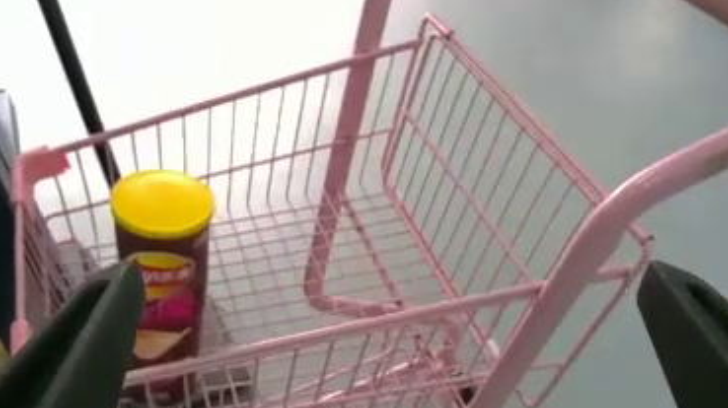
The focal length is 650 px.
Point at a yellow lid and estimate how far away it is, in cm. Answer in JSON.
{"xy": [164, 202], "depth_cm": 44.8}
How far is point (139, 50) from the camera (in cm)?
219.8
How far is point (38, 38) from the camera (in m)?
2.102
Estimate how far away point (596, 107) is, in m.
2.017
